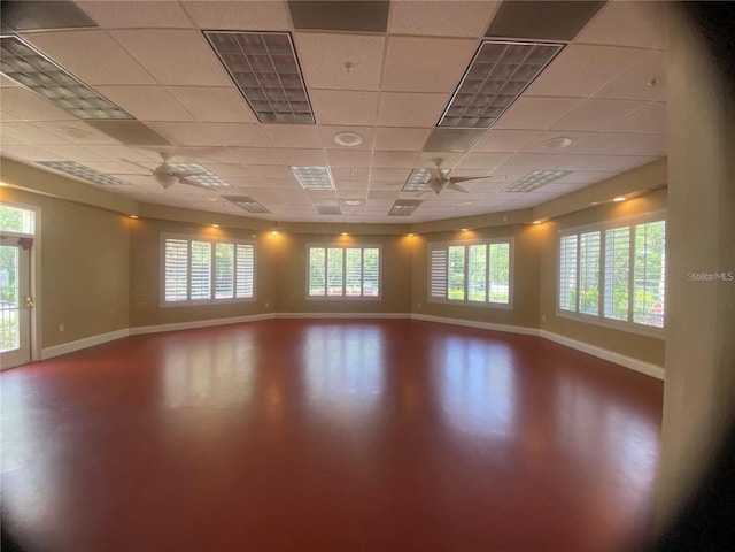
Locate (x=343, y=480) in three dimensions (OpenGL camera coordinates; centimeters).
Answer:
(-16, -142, -212)

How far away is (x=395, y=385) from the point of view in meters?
3.94

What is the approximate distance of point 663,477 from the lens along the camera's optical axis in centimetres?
132

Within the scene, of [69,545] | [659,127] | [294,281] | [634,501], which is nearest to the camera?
[69,545]

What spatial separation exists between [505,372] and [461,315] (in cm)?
401

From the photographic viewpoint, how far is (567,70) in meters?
2.23

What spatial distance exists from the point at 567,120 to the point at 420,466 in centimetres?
336

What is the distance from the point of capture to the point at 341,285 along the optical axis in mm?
9539

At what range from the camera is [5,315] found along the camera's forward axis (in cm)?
450

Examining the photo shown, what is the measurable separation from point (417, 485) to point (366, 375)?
229cm

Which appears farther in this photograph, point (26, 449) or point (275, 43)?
point (26, 449)

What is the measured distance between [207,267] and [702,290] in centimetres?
874

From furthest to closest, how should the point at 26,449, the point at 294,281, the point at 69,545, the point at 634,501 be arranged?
the point at 294,281 → the point at 26,449 → the point at 634,501 → the point at 69,545

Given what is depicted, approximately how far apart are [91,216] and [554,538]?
7864 mm

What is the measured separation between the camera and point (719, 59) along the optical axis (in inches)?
44.3

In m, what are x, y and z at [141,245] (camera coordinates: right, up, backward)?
(-5.11, 0.69, -6.89)

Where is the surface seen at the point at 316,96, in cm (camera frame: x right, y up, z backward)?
(-43, 151, -256)

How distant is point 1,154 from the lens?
3.98 m

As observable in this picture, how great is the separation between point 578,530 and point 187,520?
222cm

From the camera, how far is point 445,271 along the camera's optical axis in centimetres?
885

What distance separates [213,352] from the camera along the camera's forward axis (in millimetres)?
5465

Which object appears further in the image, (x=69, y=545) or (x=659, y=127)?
(x=659, y=127)

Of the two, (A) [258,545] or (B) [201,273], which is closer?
(A) [258,545]
